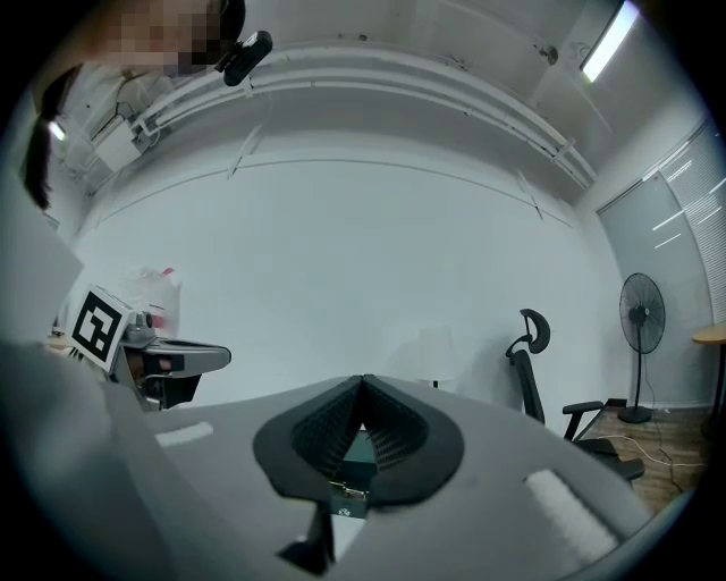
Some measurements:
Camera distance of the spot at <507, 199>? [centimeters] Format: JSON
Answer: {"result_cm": 104.7}
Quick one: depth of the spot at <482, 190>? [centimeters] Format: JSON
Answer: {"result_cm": 103.1}
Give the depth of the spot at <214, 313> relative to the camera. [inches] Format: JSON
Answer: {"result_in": 25.6}
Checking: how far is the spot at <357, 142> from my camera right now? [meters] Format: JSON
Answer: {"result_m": 1.111}
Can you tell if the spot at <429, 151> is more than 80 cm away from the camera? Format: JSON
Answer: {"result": true}
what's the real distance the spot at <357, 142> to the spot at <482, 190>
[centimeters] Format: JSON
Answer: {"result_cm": 103.1}
